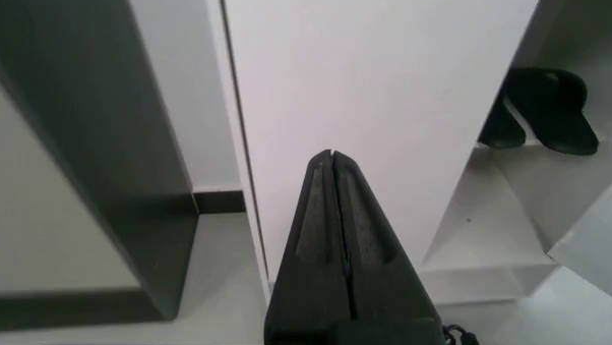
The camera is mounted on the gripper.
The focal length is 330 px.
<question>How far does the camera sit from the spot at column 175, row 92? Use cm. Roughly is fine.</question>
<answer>56</answer>
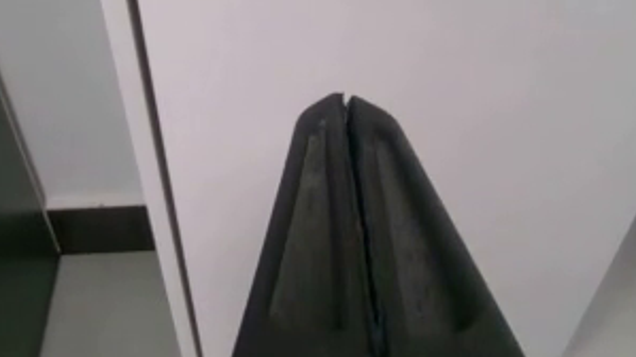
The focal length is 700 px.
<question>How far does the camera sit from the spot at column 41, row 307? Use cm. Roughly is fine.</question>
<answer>65</answer>
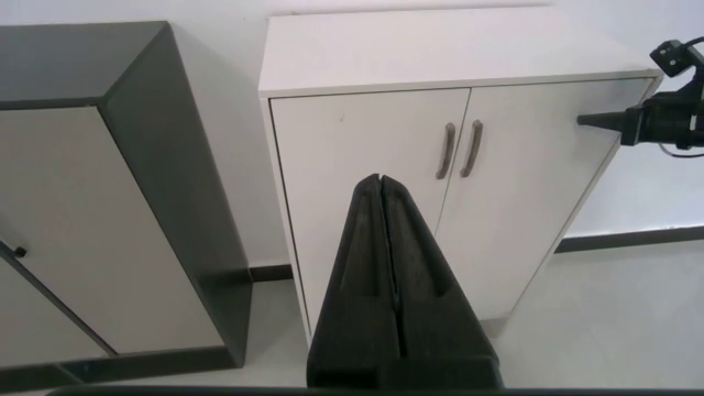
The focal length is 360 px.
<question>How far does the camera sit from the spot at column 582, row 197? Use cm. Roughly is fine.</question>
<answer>58</answer>
